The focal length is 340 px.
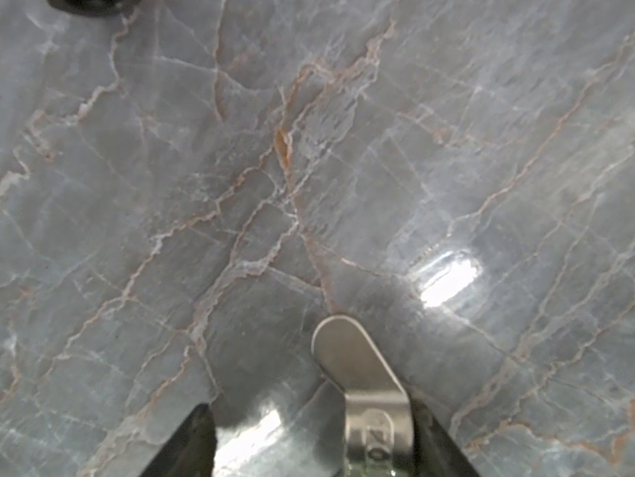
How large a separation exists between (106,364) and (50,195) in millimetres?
47

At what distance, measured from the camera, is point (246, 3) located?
0.268 feet

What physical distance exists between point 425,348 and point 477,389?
0.72 inches

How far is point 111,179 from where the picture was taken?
0.292 ft

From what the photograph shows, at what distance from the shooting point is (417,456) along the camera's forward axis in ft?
0.276

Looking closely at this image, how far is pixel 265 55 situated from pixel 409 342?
8.0 cm

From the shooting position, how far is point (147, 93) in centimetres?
8.5

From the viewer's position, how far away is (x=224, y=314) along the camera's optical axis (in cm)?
9.5

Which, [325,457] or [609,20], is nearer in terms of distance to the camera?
[609,20]

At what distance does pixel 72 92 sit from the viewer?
0.085 m

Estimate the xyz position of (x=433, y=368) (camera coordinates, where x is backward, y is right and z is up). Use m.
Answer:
(-0.097, 0.032, -0.034)

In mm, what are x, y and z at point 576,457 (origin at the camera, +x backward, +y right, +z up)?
(-101, 73, -58)

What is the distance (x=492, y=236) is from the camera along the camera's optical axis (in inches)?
3.57

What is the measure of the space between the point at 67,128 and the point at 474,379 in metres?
0.126

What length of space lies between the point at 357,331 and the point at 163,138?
7.0 cm

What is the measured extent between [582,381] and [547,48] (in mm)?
82

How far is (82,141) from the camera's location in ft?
0.287

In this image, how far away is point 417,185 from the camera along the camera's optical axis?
0.089 meters

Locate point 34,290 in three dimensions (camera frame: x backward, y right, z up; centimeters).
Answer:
(-9.5, -8.0, -1.4)
